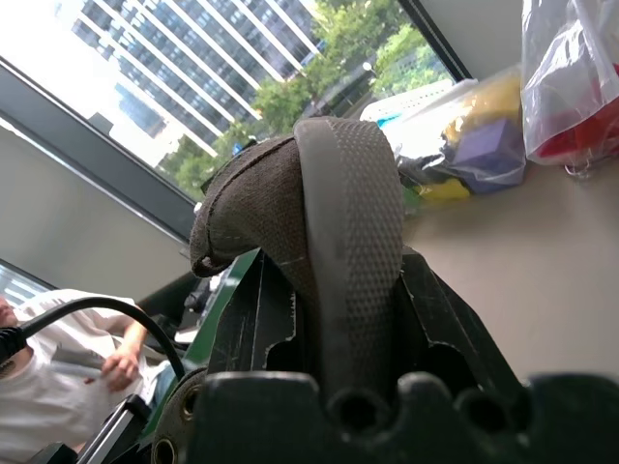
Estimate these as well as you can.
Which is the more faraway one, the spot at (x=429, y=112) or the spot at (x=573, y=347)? the spot at (x=429, y=112)
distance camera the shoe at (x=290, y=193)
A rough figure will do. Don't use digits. seven centimetres
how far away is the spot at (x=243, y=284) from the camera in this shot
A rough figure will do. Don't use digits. seven centimetres
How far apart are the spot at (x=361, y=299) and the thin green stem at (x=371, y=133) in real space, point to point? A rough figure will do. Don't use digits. no thin green stem visible
